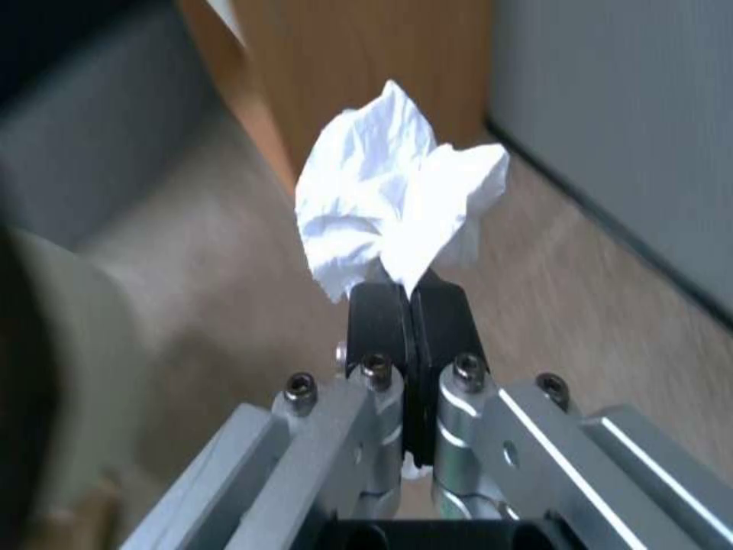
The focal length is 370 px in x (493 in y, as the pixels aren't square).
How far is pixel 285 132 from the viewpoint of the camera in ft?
1.636

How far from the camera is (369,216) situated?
0.121m

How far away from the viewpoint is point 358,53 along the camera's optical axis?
516 millimetres

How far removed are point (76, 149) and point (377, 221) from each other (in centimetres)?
69.8

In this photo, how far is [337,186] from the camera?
0.403 ft

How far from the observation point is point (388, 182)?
122 mm

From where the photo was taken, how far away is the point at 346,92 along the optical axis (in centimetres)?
53.4

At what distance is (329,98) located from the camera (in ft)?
1.708

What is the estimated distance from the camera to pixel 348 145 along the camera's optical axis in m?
0.123

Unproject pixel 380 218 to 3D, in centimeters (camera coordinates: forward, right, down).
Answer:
(12.1, 0.4, -1.3)

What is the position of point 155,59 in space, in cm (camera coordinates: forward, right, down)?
(65.1, -37.5, -28.2)

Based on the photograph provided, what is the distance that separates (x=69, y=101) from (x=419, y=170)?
2.245 ft

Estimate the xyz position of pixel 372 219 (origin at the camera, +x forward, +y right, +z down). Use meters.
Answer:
(0.122, 0.002, -0.013)

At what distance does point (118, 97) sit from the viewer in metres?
0.627
